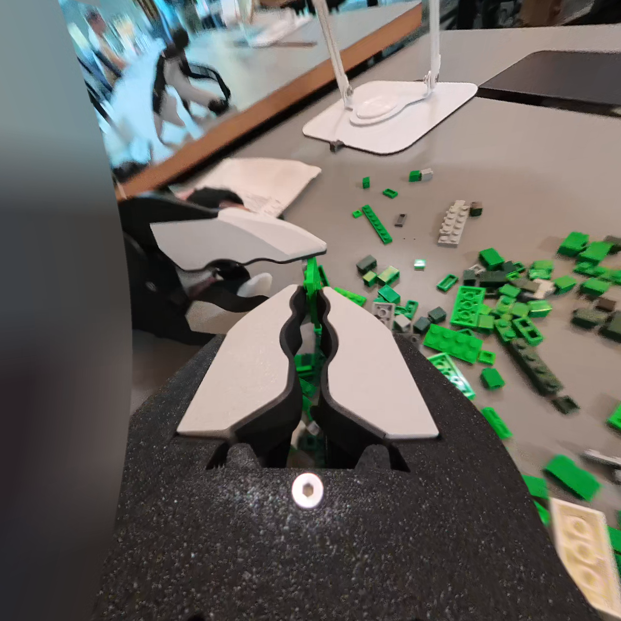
Query: Could you tell me how far apart the surface at 373,118 and the surface at 291,236 really are?
Result: approx. 36.2 cm
Query: The surface at 581,333 is how far from the surface at 539,150?
Result: approx. 20.0 cm
Query: Please determine how far apart the surface at 386,375 and the surface at 377,9 are.
Result: approx. 85.4 cm
